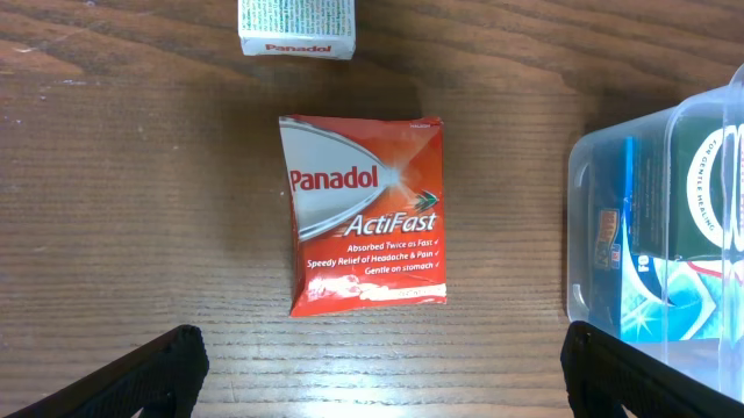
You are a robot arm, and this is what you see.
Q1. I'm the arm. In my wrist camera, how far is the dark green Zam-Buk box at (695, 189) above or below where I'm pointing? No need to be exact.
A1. Up 1 centimeter

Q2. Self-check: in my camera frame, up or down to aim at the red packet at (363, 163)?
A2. Up

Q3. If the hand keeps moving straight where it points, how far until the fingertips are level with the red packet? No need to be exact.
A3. 8 centimeters

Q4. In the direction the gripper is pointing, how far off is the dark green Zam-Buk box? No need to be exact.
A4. 7 centimeters

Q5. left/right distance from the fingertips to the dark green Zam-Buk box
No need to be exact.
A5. Right 13 centimeters

